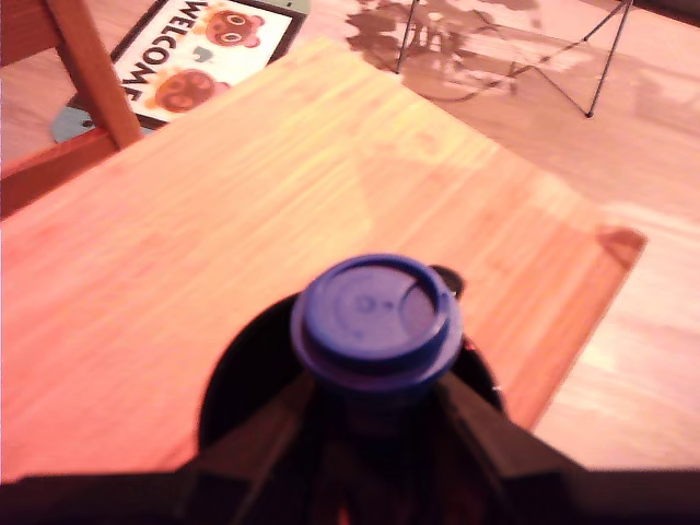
What's the z-distance of the blue capsule @ [375, 321] from the camera, in mm?
96 millimeters
How far off is point [177, 25] from whoever took this picture, in mm?
1466 millimeters
Find the depth of point [463, 259]. Use mm.
276 millimeters
Which is more close to camera, point [567, 45] or the welcome mat @ [203, 49]?
the welcome mat @ [203, 49]
camera to point [194, 123] longer than camera to point [19, 476]?
yes
Range to point [267, 278], in mm?
256 millimeters
How far does point [310, 130] lie from the point of view of this shot, in mm?
316 millimeters
